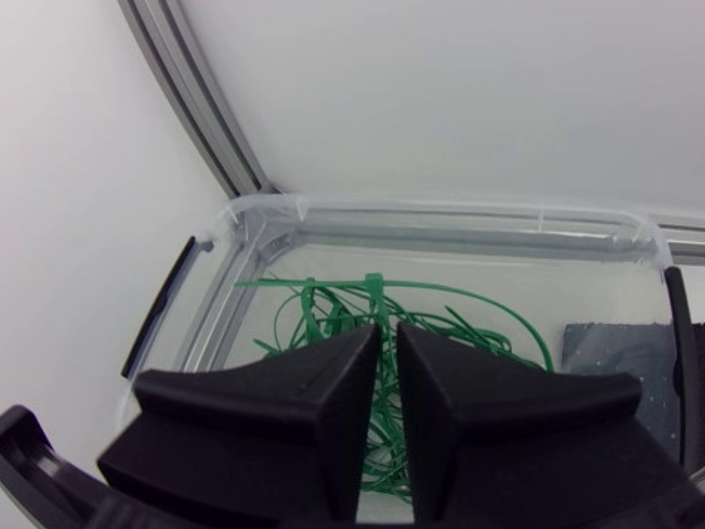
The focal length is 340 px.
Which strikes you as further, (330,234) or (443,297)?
(330,234)

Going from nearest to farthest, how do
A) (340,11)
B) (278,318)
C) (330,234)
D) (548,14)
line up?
(548,14) → (340,11) → (278,318) → (330,234)

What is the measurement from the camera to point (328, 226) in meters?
0.429

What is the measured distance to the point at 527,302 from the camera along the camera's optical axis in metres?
0.310

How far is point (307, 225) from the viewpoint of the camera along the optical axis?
0.435m

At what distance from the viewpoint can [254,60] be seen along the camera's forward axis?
28.4cm

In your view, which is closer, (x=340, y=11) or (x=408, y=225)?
(x=340, y=11)

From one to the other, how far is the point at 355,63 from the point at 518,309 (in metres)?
0.285

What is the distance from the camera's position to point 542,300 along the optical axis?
0.306 m

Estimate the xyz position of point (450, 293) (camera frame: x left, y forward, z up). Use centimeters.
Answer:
(-10.4, 34.9, -3.2)

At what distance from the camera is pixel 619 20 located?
0.140 meters

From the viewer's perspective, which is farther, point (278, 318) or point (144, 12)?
point (278, 318)

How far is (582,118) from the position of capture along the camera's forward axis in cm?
22.4

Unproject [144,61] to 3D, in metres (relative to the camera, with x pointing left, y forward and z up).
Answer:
(0.220, 0.249, 0.198)

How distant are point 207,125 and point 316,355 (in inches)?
13.06

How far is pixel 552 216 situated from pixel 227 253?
404mm

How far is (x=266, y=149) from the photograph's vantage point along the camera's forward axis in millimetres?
382

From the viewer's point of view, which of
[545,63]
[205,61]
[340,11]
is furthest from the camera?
[205,61]

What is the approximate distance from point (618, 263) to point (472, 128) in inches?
8.91

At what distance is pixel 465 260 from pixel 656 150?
24.5 centimetres

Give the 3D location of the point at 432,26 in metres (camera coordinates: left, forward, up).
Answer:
(-0.059, 0.212, 0.187)

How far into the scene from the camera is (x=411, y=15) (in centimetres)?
20.9

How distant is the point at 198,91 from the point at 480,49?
271 mm
